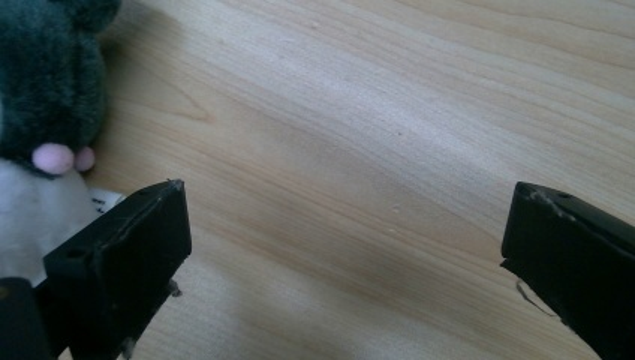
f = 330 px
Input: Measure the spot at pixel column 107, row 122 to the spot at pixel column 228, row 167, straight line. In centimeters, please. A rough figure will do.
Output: 5 cm
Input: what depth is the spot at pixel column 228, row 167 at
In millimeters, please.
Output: 132 mm
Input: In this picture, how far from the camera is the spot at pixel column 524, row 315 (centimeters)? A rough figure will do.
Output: 13 cm
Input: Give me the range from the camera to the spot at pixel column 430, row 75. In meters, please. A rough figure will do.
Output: 0.14 m
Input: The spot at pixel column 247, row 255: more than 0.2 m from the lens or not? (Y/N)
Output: N
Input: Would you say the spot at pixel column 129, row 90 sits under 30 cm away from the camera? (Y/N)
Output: Y
